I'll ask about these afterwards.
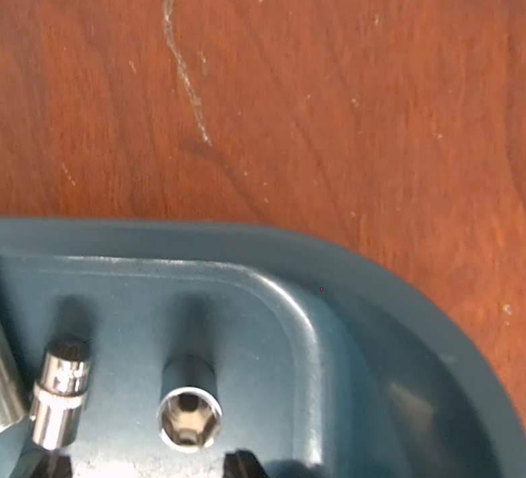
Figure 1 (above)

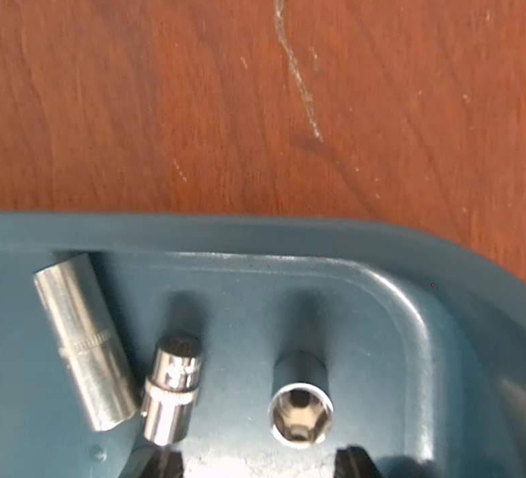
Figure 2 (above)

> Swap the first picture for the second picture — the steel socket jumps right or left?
right
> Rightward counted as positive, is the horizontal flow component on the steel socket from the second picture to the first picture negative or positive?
negative
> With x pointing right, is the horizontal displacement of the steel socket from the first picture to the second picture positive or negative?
positive
